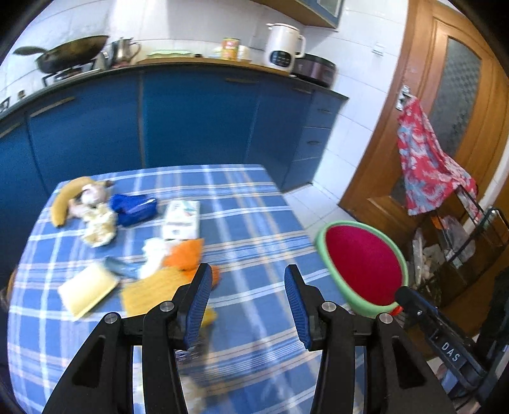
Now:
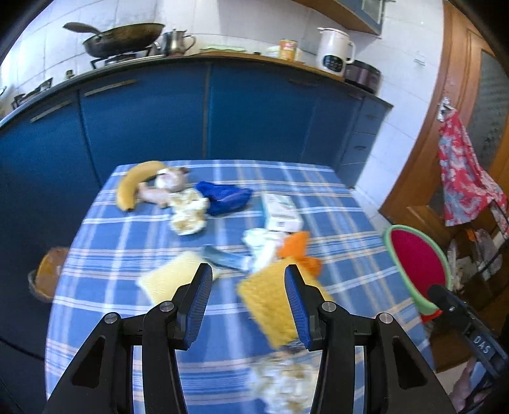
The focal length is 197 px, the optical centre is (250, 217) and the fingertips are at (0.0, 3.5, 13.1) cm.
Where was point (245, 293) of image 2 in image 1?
[126, 303]
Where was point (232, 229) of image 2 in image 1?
[140, 239]
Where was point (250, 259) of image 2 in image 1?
[145, 268]
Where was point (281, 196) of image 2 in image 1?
[190, 201]
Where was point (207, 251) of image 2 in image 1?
[109, 261]
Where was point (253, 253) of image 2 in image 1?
[146, 262]
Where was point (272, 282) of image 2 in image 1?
[148, 292]
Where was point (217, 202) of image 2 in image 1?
[125, 213]
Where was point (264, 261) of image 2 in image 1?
[150, 271]
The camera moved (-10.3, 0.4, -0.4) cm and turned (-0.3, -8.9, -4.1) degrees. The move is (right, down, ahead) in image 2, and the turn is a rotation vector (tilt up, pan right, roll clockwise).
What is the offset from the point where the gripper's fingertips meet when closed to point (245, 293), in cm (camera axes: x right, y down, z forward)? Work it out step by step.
In image 1: (126, 303)
Lens distortion: too large to triangulate
Estimated depth ≈ 16.9 cm
Right of the camera ≈ -0.5 cm
Down from the camera ≈ 6.9 cm
Offset = (right, down, depth) − fingertips = (-0.5, 6.9, 16.9) − (0.0, 3.5, 13.1) = (-0.5, 3.4, 3.8) cm
Between the fingers? no
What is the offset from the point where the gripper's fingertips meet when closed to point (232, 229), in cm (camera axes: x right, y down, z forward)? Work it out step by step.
In image 1: (140, 239)
Lens distortion: too large to triangulate
Estimated depth ≈ 29.6 cm
Right of the camera = (x − centre x) × depth ÷ focal length = (232 − 250) × 29.6 ÷ 197 = -2.7 cm
Down from the camera = (y − centre y) × depth ÷ focal length = (229 − 217) × 29.6 ÷ 197 = 1.8 cm
Offset = (right, down, depth) − fingertips = (-2.7, 1.8, 29.6) − (0.0, 3.5, 13.1) = (-2.7, -1.7, 16.5) cm
Between the fingers? no
